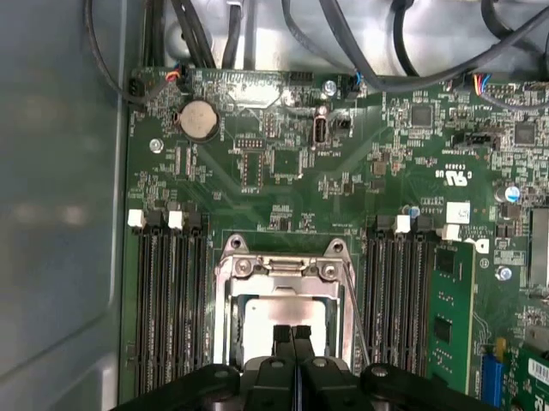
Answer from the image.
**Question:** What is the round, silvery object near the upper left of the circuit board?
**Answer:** It is a coin battery.

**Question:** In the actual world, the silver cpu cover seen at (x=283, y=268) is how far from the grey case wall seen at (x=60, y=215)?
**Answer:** 10.6 centimetres.

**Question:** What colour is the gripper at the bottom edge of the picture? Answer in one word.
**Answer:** Black

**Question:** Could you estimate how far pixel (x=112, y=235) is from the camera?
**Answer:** 18.0 centimetres.

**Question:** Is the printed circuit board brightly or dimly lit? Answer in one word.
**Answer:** Brightly

